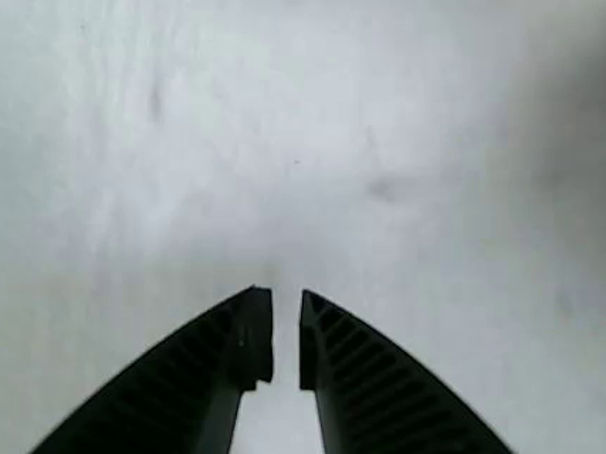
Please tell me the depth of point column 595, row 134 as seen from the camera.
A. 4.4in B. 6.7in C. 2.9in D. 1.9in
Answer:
B
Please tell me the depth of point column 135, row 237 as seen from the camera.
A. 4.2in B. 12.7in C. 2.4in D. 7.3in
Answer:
D
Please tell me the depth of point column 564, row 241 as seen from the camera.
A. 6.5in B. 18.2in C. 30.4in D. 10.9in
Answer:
A
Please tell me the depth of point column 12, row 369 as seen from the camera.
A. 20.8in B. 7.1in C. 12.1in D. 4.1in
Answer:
B
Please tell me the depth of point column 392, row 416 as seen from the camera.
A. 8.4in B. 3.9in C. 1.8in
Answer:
B
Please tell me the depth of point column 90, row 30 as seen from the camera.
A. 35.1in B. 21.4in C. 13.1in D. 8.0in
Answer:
D
